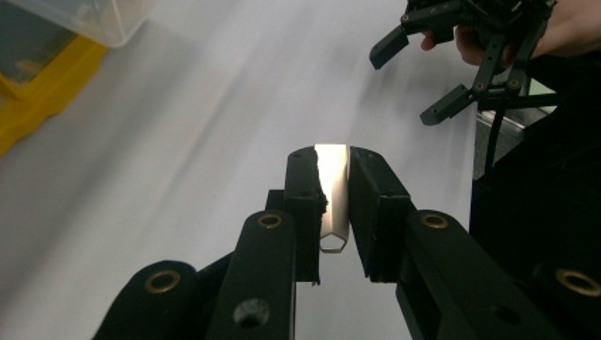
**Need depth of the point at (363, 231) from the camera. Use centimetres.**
Somewhere near 8.7 centimetres.

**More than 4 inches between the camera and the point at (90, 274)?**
yes

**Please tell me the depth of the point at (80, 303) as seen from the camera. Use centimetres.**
Its depth is about 19.7 centimetres.

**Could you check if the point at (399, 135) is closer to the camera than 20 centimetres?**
no

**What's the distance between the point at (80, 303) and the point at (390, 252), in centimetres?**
The distance is about 21.2 centimetres.

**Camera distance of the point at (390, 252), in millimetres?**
Its depth is about 81 millimetres.

